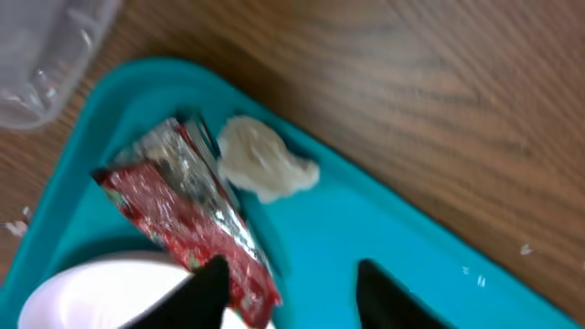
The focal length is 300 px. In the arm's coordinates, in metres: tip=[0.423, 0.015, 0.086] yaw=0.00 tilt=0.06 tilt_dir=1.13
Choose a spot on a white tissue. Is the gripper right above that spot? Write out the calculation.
White tissue: pixel (259, 164)
Spot straight below the gripper: (288, 183)
Gap right in the image: about -0.015 m
Gap up in the image: about 0.011 m
Image right, in the arm's axes = (cos(yaw), sin(yaw)) = (cos(0.00), sin(0.00)) = (1.000, 0.000)
Image up, in the arm's axes = (-sin(yaw), cos(yaw)) = (0.000, 1.000)
Move = gap right * image right + gap up * image up = -0.015 * (1.000, 0.000) + 0.011 * (0.000, 1.000) = (-0.015, 0.011) m
Goal = tip + move = (0.423, 0.015) + (-0.015, 0.011) = (0.408, 0.026) m
Length of the move = sqrt((-0.015)^2 + 0.011^2) = 0.019 m
Lined up (within 0.02 m)? 0.019 < 0.02, so yes
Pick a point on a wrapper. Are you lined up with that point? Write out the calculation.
Wrapper: pixel (165, 190)
Spot straight below the gripper: (288, 183)
Gap right in the image: about -0.064 m
Gap up in the image: about -0.004 m
Image right, in the arm's axes = (cos(yaw), sin(yaw)) = (cos(0.00), sin(0.00)) = (1.000, 0.000)
Image up, in the arm's axes = (-sin(yaw), cos(yaw)) = (0.000, 1.000)
Move = gap right * image right + gap up * image up = -0.064 * (1.000, 0.000) + (-0.004) * (0.000, 1.000) = (-0.064, -0.004) m
Goal = tip + move = (0.423, 0.015) + (-0.064, -0.004) = (0.359, 0.011) m
Length of the move = sqrt((-0.064)^2 + (-0.004)^2) = 0.064 m
Lined up (within 0.02 m)? 0.064 >= 0.02, so no
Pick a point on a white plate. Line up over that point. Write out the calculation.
White plate: pixel (102, 292)
Spot straight below the gripper: (288, 183)
Gap right in the image: about -0.131 m
Gap up in the image: about -0.098 m
Image right, in the arm's axes = (cos(yaw), sin(yaw)) = (cos(0.00), sin(0.00)) = (1.000, 0.000)
Image up, in the arm's axes = (-sin(yaw), cos(yaw)) = (0.000, 1.000)
Move = gap right * image right + gap up * image up = -0.131 * (1.000, 0.000) + (-0.098) * (0.000, 1.000) = (-0.131, -0.098) m
Goal = tip + move = (0.423, 0.015) + (-0.131, -0.098) = (0.292, -0.083) m
Length of the move = sqrt((-0.131)^2 + (-0.098)^2) = 0.164 m
Already lined up (within 0.02 m)? 0.164 >= 0.02, so no
